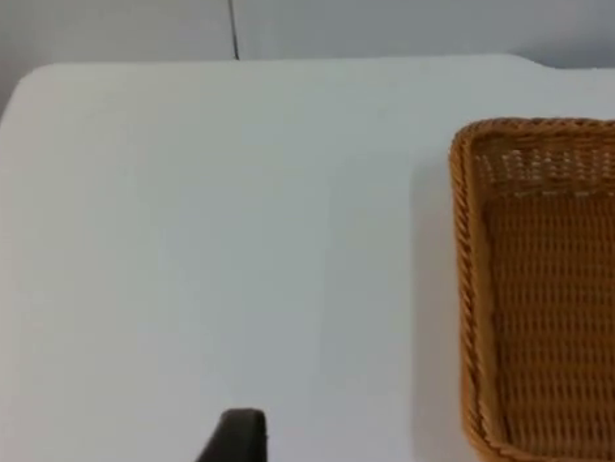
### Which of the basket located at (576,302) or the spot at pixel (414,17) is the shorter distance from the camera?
the basket located at (576,302)

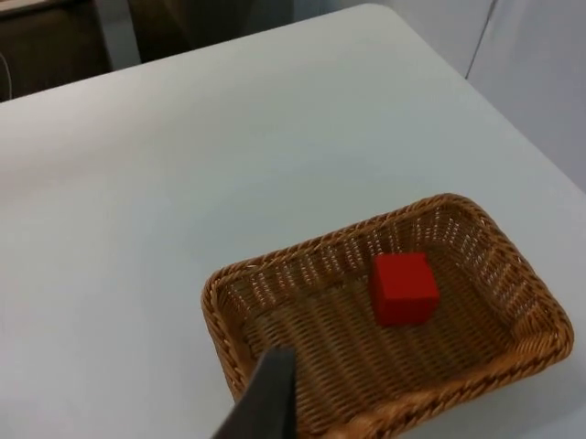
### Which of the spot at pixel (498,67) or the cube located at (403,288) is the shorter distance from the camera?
the cube located at (403,288)

